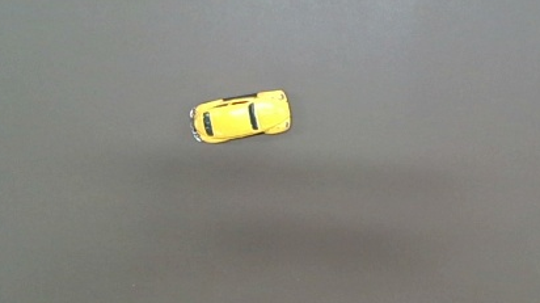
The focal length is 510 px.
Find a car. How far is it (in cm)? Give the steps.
Location: (239, 116)
Edges: (191, 125), (289, 109)
Span in the image = sqrt((289 - 191)^2 + (125 - 109)^2) = 99 px
Actual span ≈ 10.7 cm
Depth = focal length * actual span / span in the image = 510 * 10.7 / 99 = 55.1 cm
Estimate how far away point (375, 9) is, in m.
0.56
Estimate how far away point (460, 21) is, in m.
0.56
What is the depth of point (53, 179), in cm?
57.7
